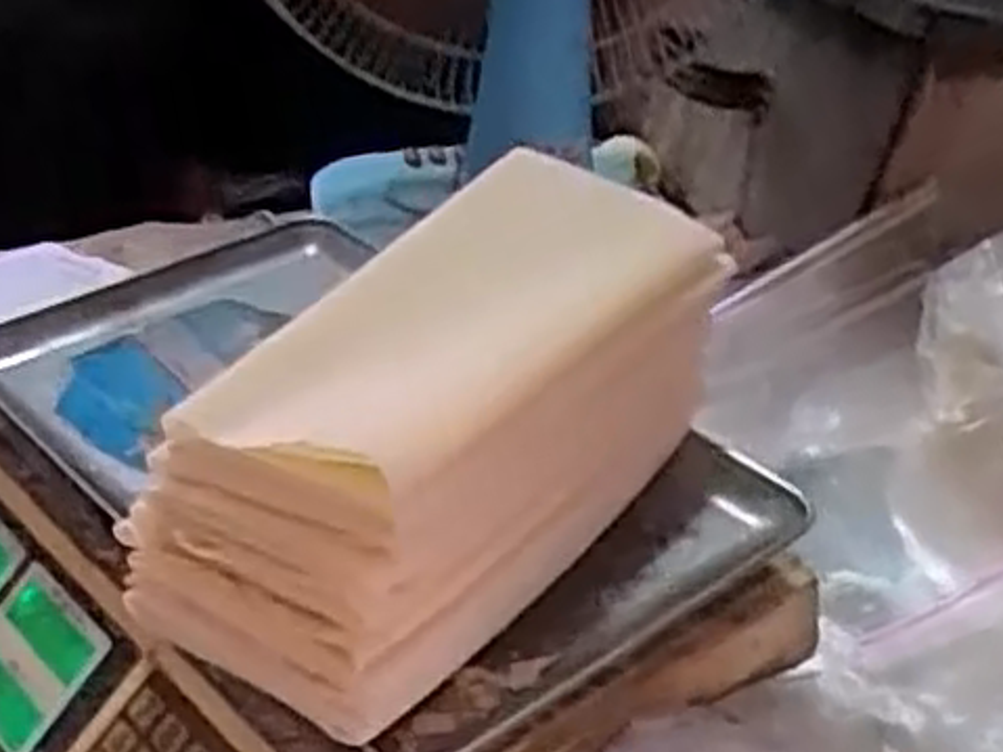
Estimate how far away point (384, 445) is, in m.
0.506
